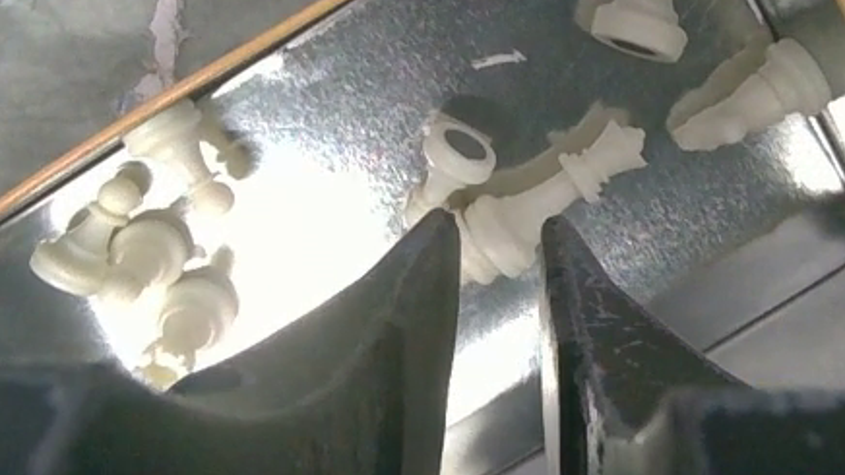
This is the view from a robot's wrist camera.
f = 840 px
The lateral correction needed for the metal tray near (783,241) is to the right.
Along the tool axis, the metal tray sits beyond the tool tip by 2.5 centimeters.
